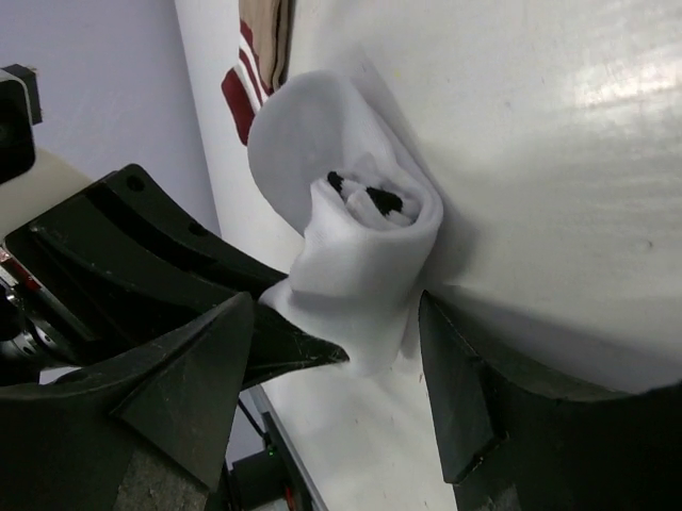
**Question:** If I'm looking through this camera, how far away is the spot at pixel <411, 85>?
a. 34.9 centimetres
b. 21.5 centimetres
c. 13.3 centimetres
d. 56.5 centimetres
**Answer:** c

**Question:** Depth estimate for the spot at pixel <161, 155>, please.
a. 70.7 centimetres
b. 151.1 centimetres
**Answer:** a

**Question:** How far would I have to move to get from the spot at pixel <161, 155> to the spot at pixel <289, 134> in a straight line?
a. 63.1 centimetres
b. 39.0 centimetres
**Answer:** a

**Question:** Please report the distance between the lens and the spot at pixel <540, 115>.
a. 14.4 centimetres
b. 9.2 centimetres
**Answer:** b

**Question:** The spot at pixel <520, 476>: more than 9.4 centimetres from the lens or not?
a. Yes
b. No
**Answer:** b

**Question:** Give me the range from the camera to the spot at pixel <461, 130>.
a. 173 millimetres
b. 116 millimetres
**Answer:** b

